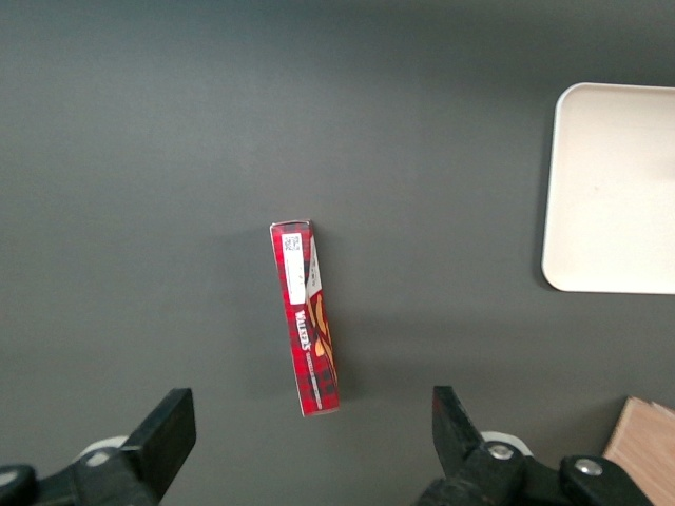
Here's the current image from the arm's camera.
[request] how far to the box at pixel column 306, row 315 from the fingertips
Measure in cm. Round it. Just the number.
[reply] 31
